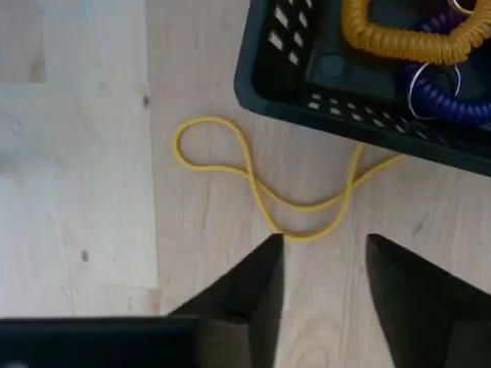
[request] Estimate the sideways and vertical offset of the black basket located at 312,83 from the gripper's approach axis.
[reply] left by 0.2 cm, then up by 4.9 cm
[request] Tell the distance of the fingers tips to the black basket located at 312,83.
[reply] 6.7 cm
